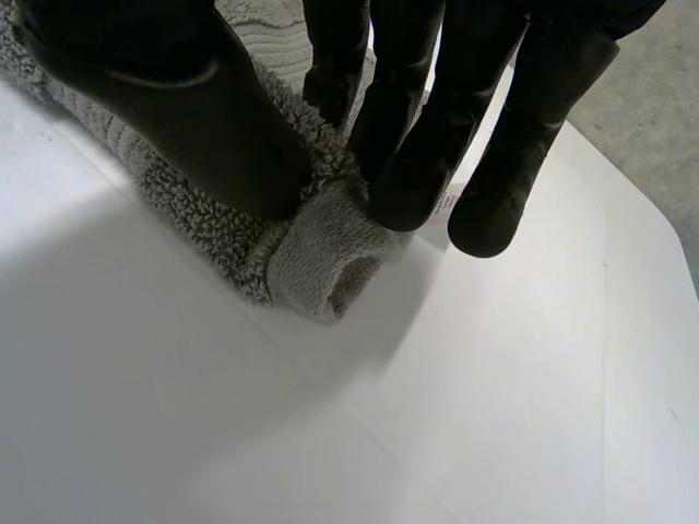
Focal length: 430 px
[request] Of the spot at pixel x=262, y=485 and the spot at pixel x=376, y=336, which one is farther from the camera?
[reply] the spot at pixel x=376, y=336
[request] Given the spot at pixel x=34, y=236 and the spot at pixel x=523, y=322, return the one closer to the camera.
[reply] the spot at pixel x=34, y=236
[request] Say the depth of the spot at pixel x=372, y=451. [cm]
[reply] about 12 cm
[request] What depth does the camera see the spot at pixel x=204, y=358 at (cm)?
[reply] about 11 cm
